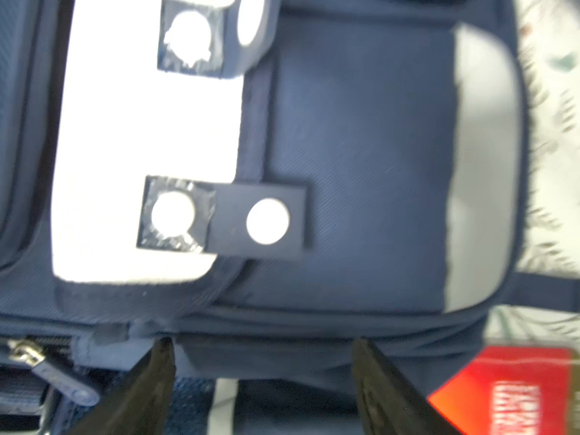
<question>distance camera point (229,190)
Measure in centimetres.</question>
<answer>roughly 9.8 centimetres</answer>
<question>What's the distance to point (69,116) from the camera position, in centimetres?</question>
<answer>roughly 8.3 centimetres</answer>
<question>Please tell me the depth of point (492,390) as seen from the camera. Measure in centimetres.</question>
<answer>roughly 18.9 centimetres</answer>
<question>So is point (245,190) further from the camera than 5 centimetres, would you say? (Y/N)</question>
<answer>Y</answer>
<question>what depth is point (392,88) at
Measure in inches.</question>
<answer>roughly 4.4 inches</answer>
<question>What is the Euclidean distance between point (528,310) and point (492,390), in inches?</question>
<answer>roughly 2.5 inches</answer>
